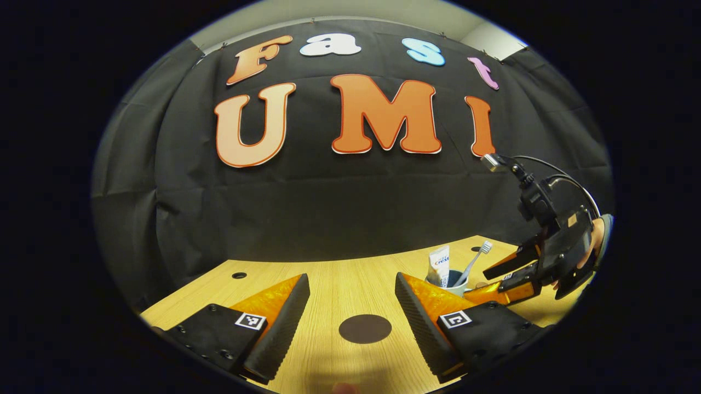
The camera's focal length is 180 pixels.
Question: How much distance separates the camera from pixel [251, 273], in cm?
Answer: 46.8 cm

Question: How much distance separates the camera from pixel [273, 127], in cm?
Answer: 46.1 cm

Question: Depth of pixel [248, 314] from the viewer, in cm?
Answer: 6.2 cm

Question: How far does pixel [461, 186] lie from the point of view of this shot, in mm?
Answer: 607 mm

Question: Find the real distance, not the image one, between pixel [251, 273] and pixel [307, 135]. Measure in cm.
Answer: 53.9 cm

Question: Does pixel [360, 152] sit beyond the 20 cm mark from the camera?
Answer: Yes

